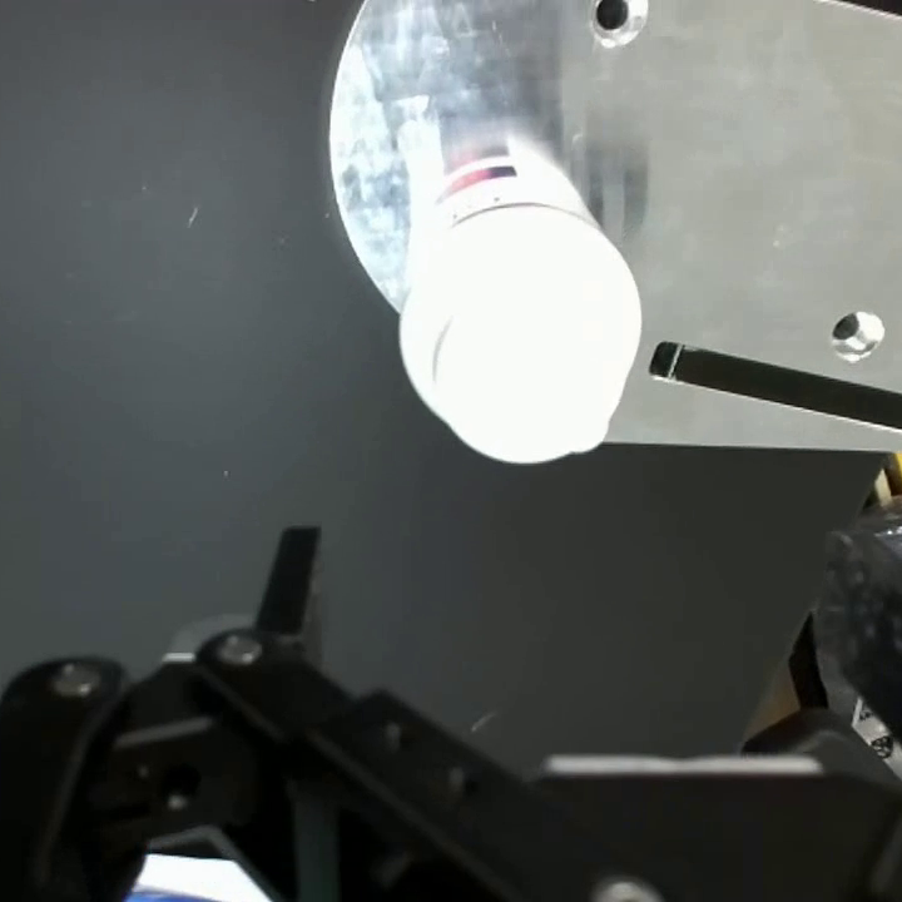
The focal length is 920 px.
Prompt: I'd like to know the width of the white cap. [centimetres] No need to be exact. Say it as you would aloud.
Response: Five centimetres.

Prompt: distance from the metal plate at x=764, y=238 to the white cap at x=526, y=345 in centimetres? No need to be exact. Say it as you would aloud.
Response: Twelve centimetres.

Prompt: Depth to the white cap, please. [centimetres] No need to be exact. Say it as you would aloud.
Response: Nineteen centimetres.

